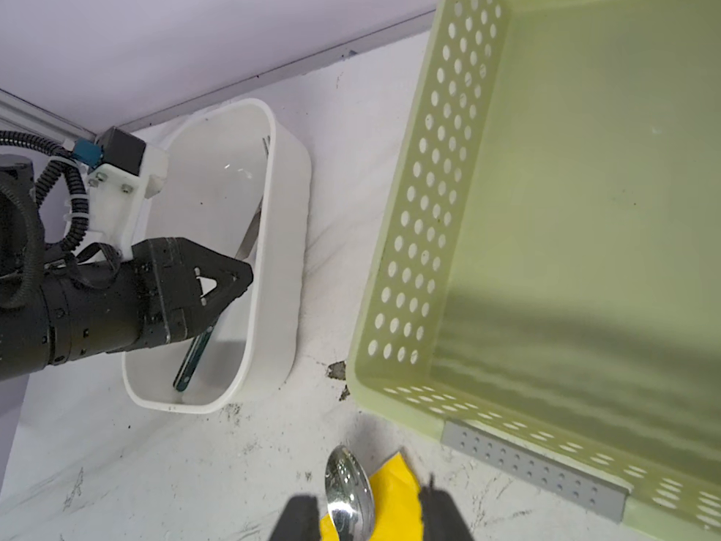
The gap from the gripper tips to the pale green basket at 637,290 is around 0.242 meters.
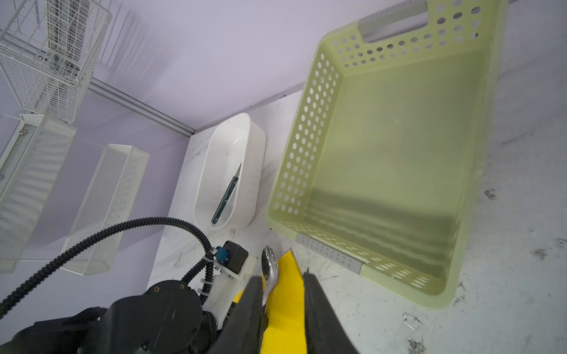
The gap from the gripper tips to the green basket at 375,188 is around 0.226 meters.
